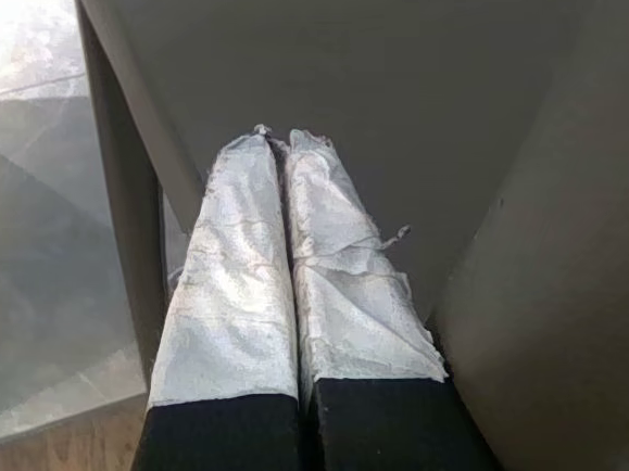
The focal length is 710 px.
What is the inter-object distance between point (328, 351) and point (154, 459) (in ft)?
0.084

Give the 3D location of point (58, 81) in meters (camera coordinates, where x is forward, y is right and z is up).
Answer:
(1.169, -0.450, 0.269)

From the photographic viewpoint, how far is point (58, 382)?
801 millimetres

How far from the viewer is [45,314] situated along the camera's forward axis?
855 millimetres

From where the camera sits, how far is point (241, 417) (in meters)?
0.081

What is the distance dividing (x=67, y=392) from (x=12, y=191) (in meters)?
0.341

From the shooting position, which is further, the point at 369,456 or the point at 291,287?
the point at 291,287

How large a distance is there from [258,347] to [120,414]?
29.74 inches

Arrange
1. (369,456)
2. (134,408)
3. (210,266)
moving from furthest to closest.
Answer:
(134,408)
(210,266)
(369,456)

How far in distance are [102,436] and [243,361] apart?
0.750 meters

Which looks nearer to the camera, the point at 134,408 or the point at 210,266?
the point at 210,266

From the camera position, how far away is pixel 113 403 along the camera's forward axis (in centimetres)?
79.5

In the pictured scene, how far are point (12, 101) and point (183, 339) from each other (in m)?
1.145

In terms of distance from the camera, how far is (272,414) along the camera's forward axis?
3.22 inches

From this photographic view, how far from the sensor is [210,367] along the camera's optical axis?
8.7 cm

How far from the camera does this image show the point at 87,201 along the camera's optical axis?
98.8cm

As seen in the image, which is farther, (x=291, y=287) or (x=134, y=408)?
(x=134, y=408)

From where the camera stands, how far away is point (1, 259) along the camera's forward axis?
35.36 inches

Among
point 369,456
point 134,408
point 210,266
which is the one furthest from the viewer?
point 134,408

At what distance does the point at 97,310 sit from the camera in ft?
2.853

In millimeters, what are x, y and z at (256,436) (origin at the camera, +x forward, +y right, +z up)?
(79, -7, -22)

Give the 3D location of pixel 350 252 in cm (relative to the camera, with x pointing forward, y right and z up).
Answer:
(10.5, 0.5, -0.2)
